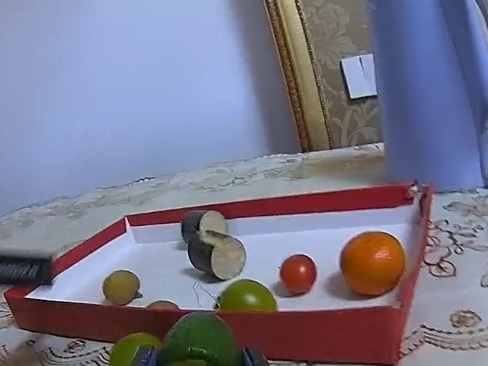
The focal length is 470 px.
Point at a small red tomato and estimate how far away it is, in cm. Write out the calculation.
Pixel: (298, 272)
Opposite edges: (285, 286), (312, 260)
Size in the image = √((312 - 285)² + (286 - 260)²) = 37 px
Real size ≈ 2.6 cm
Depth = focal length · real size / size in the image = 470 · 2.6 / 37 = 33.0 cm
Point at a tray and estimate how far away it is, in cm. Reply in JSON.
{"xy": [329, 323], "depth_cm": 22.2}
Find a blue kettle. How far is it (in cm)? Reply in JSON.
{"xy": [446, 82], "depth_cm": 38.4}
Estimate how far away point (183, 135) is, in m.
1.129
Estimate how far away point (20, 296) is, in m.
0.357
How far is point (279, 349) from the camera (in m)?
0.245
